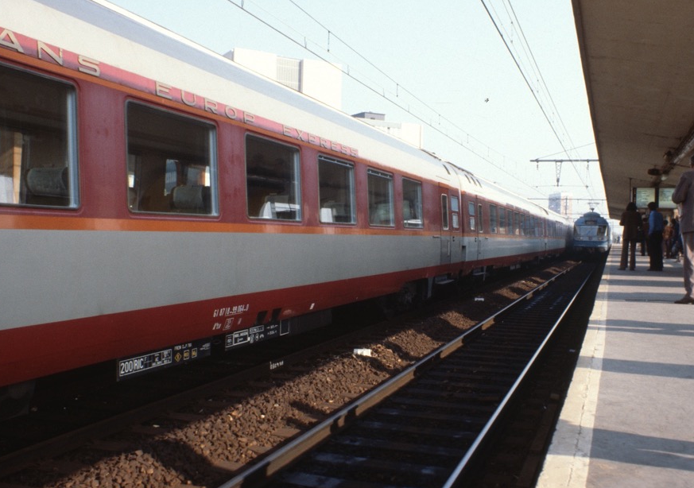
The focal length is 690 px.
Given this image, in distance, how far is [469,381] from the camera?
22.4 feet

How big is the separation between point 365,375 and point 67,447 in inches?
127

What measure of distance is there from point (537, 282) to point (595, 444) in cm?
1824

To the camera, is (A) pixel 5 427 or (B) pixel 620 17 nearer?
(A) pixel 5 427

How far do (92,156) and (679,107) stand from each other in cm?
1435

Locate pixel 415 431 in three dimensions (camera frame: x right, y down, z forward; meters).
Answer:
(0.50, 1.37, 5.03)

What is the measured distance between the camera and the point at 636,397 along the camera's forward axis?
15.8ft

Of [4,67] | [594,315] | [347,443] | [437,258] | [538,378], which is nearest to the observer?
[4,67]

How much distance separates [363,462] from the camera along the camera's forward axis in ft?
14.4

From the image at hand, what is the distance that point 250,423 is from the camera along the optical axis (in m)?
5.13

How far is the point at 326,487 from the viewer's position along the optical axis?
13.0 feet

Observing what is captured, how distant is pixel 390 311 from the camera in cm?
1077

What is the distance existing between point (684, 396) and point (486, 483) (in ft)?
5.65

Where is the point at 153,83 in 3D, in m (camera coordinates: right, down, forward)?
(-1.40, -1.16, 4.97)

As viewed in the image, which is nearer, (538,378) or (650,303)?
(538,378)

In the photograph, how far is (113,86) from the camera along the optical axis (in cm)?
458

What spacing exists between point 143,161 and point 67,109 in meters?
0.79

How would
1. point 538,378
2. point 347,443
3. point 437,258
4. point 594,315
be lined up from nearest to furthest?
point 347,443 → point 538,378 → point 594,315 → point 437,258

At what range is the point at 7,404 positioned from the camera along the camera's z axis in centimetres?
411

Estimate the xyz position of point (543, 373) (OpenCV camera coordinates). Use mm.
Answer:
(2146, 1411, 7511)

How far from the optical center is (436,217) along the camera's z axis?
1199 cm

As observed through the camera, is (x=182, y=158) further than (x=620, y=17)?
No

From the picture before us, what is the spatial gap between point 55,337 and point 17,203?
81 cm
